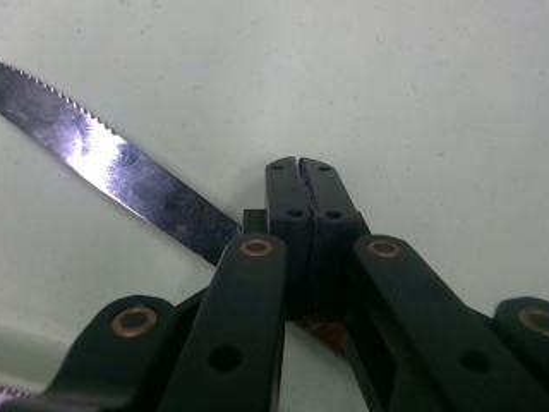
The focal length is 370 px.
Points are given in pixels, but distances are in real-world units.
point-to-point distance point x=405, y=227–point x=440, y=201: 0.6 inches.
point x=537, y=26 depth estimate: 5.0 inches.
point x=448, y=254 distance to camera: 4.5 inches.
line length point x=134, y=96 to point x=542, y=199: 5.2 inches.
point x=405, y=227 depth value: 4.5 inches.
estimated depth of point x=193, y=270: 4.1 inches.
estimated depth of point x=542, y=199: 4.8 inches.
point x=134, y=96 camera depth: 4.2 inches.
